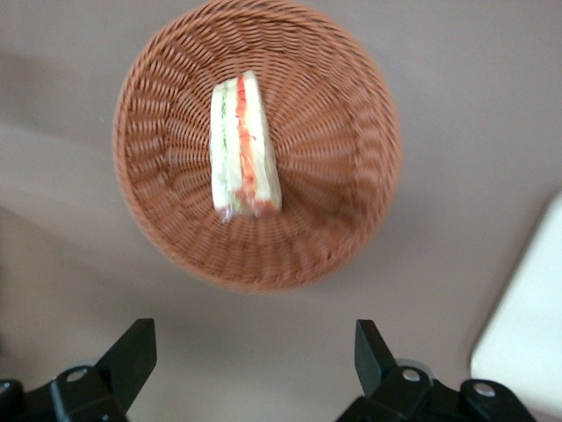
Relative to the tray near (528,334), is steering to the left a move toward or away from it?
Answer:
away from
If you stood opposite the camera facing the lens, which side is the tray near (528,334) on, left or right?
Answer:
left
